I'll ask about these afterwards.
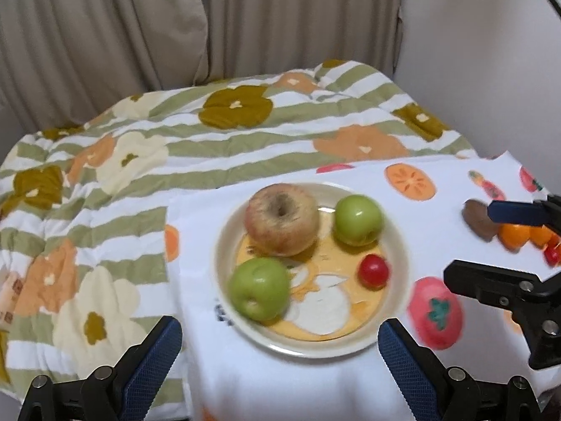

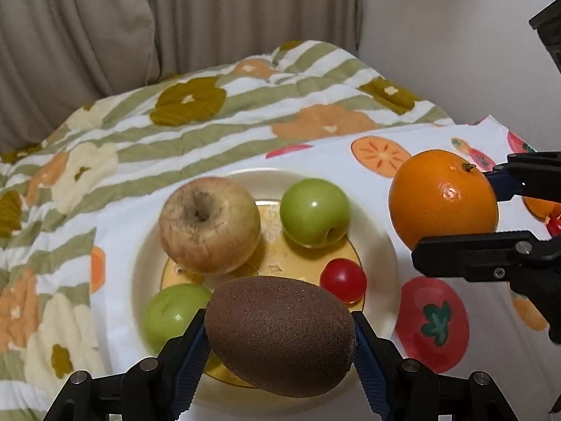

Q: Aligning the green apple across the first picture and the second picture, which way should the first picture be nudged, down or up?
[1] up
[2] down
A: 1
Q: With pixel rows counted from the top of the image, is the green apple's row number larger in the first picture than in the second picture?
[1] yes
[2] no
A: 1
